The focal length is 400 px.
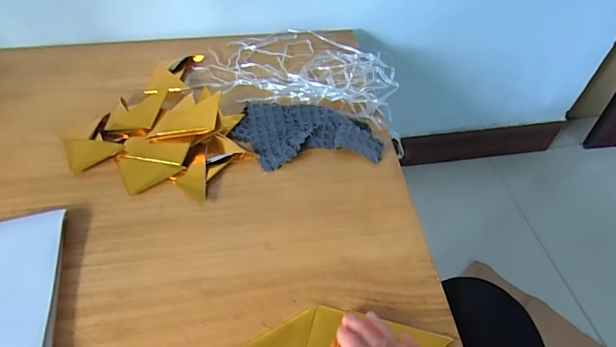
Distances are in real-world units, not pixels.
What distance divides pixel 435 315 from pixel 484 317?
3.38 inches

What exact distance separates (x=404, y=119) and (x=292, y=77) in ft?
1.571

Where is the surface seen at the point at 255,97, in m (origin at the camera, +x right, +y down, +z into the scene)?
(-0.081, -0.118, 0.620)

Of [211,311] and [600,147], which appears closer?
[211,311]

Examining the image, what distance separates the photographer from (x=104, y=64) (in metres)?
0.702

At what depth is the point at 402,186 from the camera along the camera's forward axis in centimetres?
51.1

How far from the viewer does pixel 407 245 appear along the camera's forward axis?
460 millimetres

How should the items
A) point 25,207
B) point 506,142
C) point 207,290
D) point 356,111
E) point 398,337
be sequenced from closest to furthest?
point 398,337
point 207,290
point 25,207
point 356,111
point 506,142

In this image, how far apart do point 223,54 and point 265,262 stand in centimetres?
40.6

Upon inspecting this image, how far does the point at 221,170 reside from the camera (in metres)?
0.530

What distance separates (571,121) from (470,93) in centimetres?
42.3

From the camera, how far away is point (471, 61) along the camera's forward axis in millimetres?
920

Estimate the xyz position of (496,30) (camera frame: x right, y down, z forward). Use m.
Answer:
(0.404, -0.307, 0.860)

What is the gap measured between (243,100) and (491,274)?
27.47 inches

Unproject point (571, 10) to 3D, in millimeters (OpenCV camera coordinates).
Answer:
(541, -334, 824)

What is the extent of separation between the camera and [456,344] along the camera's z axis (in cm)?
39.1

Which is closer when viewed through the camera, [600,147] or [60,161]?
[60,161]

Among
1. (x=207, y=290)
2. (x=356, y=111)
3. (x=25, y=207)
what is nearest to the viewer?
(x=207, y=290)

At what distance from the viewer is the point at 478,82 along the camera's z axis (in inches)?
37.62

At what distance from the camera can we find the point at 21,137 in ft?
1.830

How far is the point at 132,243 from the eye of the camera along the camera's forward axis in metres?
0.461

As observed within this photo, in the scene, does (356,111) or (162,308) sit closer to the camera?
(162,308)

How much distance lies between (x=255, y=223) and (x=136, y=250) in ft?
0.453
